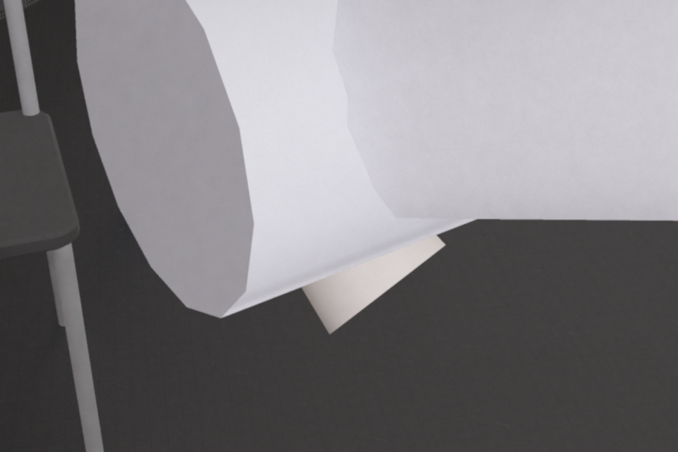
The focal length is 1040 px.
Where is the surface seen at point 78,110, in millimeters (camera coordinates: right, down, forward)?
(-704, -312, 2815)

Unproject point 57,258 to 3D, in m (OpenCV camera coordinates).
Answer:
(-0.409, 0.048, 1.517)

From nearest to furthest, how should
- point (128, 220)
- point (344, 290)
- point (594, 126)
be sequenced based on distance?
point (594, 126) → point (128, 220) → point (344, 290)

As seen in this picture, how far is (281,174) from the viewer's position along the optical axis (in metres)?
0.186

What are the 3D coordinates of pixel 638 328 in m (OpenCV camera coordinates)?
(0.589, 0.202, 2.055)

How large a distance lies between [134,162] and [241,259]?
0.155 ft

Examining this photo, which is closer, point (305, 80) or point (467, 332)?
point (305, 80)

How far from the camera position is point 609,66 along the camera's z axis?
5.97 inches

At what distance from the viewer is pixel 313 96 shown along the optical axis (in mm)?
186

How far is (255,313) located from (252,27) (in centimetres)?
191.5

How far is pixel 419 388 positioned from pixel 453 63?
176.5 centimetres

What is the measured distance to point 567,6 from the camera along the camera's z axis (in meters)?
0.155

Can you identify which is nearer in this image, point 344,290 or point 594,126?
point 594,126

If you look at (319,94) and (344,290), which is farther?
(344,290)

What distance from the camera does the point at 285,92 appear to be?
0.603ft

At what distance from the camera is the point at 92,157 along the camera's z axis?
2603 mm

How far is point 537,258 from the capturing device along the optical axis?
88.71 inches

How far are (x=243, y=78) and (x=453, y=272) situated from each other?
2.045 meters

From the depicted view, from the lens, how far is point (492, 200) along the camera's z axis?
18.6 cm

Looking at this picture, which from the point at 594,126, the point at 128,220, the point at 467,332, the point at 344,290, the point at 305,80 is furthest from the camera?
the point at 467,332

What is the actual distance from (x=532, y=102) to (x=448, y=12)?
0.022m

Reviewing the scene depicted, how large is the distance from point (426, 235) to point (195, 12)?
80 mm

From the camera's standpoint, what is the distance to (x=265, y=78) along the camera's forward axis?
18.3 centimetres
